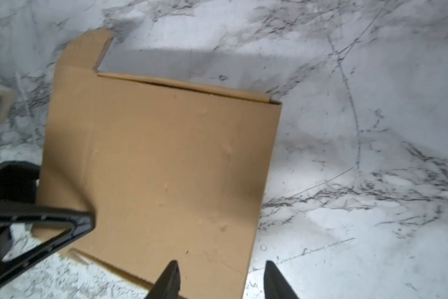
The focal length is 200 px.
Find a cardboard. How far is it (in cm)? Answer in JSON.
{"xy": [159, 148], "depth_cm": 15.4}
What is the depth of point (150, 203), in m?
0.157
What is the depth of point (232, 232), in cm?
14.2
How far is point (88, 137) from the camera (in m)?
0.169
